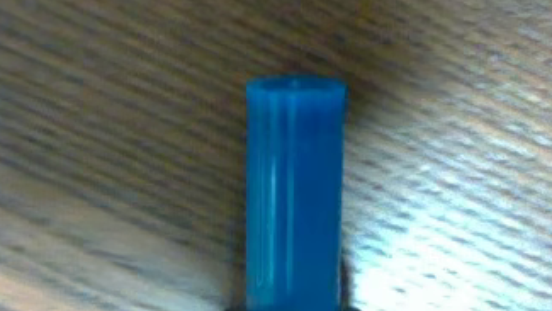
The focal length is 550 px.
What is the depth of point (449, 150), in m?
0.091
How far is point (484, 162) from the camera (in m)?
0.092
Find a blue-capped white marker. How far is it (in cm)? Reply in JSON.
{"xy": [294, 101], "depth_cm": 7.7}
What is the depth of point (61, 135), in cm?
8.9
